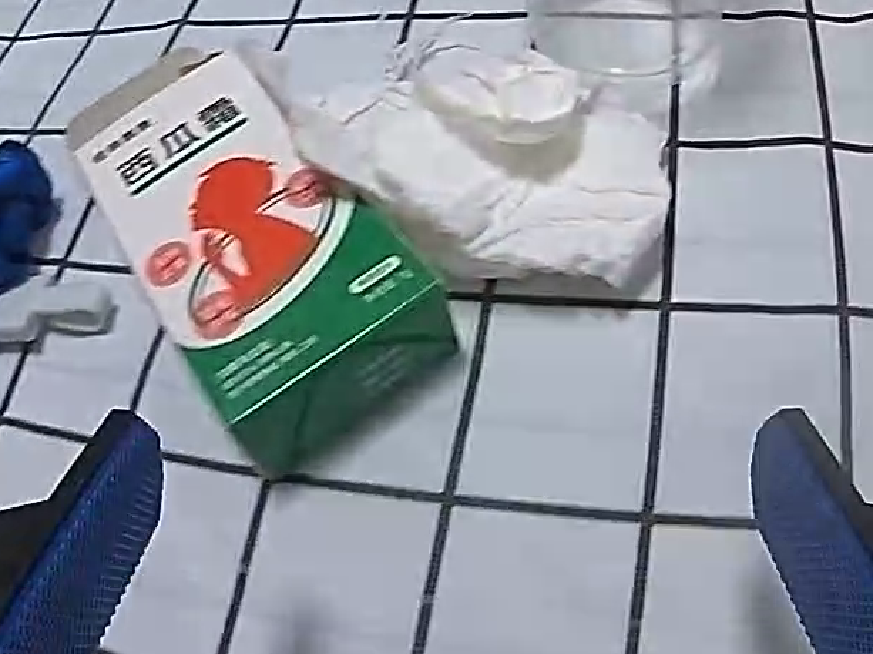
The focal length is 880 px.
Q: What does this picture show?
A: A green and white box with a red design lies beside crumpled white tissue and a clear container on a white surface with a black grid, with two blue gripper fingers at the bottom edges.
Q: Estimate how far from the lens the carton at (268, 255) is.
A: 17.8cm
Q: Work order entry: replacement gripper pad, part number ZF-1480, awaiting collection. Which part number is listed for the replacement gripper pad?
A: The part number listed is ZF-1480.
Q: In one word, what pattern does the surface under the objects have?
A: Grid
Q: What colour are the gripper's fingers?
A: The gripper's fingers are blue and black.
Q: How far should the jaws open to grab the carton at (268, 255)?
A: 4.9cm
